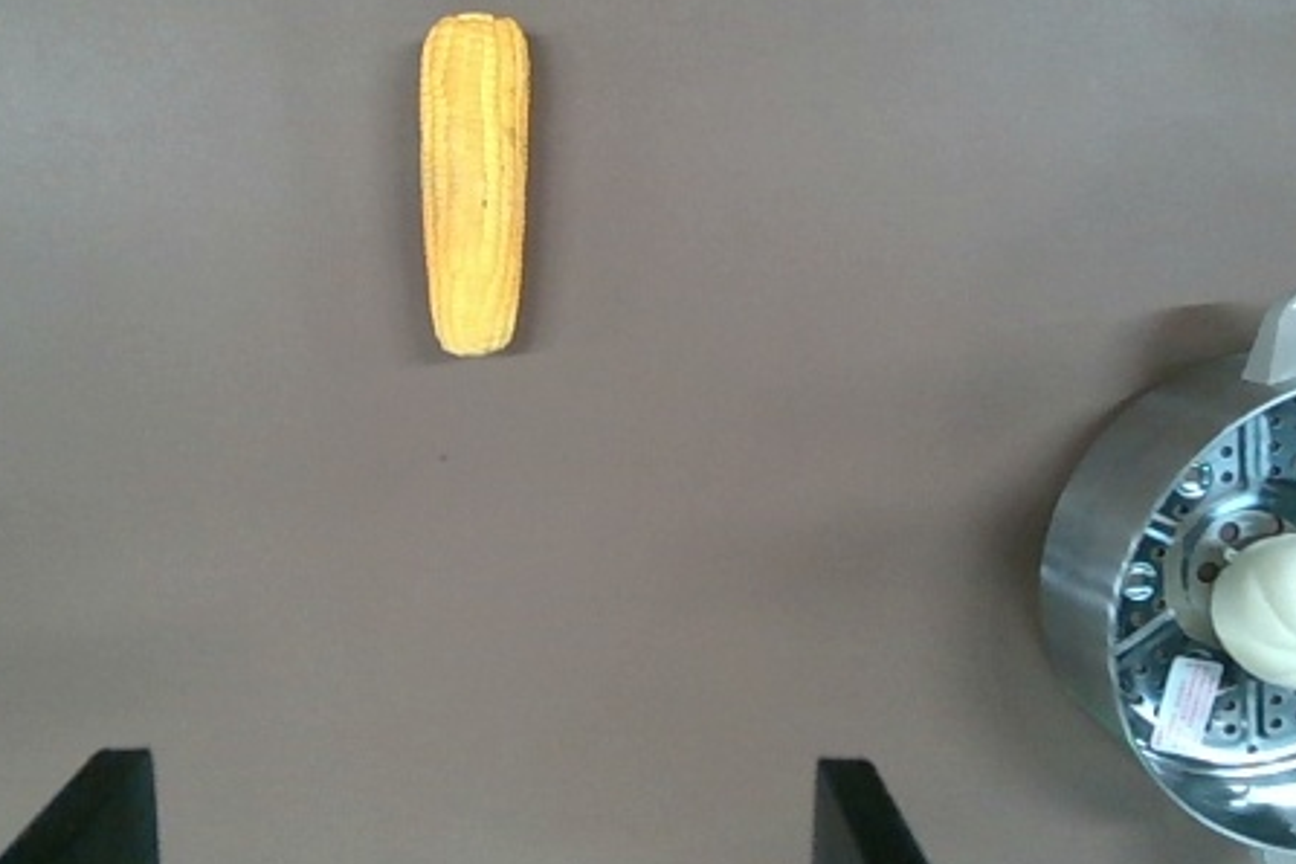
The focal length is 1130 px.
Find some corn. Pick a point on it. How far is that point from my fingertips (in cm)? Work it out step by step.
Where the fingertips would meet: pixel (496, 784), depth: about 16.4 cm
Corn: pixel (476, 59), depth: about 49.3 cm
Ahead = object depth - fingertip depth = 49.3 - 16.4 = 32.9 cm
Right of the fingertips: about -3.0 cm
Down from the fingertips: about -19.9 cm
Total distance = sqrt(ahead^2 + right^2 + down^2) = sqrt(32.9^2 + (-3.0)^2 + (-19.9)^2) = 38.6 cm
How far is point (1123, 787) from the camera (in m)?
0.610
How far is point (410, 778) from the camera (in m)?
0.595
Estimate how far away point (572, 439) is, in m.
0.569
